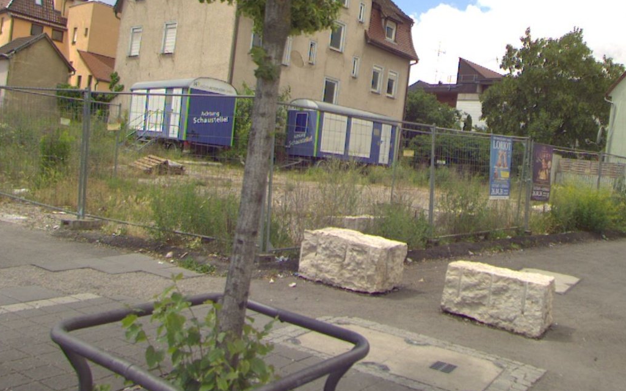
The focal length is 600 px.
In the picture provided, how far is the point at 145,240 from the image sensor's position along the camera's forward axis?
8.08m

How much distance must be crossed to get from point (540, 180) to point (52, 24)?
59.8 meters

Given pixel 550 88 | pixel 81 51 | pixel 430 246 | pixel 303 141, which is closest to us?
pixel 430 246

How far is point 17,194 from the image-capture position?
11608 millimetres

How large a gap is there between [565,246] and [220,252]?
7339mm

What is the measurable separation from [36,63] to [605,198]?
3303cm

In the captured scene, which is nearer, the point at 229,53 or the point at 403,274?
the point at 403,274

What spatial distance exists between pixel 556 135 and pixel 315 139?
77.7ft

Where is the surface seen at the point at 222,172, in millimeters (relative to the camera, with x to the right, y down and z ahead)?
(-3103, -771, 21383)

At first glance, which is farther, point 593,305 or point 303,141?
point 303,141

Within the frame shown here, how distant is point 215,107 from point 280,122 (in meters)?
21.9

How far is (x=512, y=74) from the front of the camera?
42.9 m

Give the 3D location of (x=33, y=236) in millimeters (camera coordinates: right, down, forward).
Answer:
(-3678, 521, 8391)

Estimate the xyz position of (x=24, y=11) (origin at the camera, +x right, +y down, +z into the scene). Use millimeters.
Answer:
(-27527, -17028, 60057)

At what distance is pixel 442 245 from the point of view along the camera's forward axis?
9.58 m

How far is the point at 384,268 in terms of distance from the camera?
657 cm

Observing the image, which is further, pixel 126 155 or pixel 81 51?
pixel 81 51

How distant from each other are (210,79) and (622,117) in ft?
71.2

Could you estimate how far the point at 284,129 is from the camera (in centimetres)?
289

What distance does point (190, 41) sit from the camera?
96.8 feet

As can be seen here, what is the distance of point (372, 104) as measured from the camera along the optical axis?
34287 mm

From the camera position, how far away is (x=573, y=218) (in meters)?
13.5

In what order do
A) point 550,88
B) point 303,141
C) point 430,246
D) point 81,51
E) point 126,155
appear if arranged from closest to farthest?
point 430,246 < point 126,155 < point 303,141 < point 550,88 < point 81,51
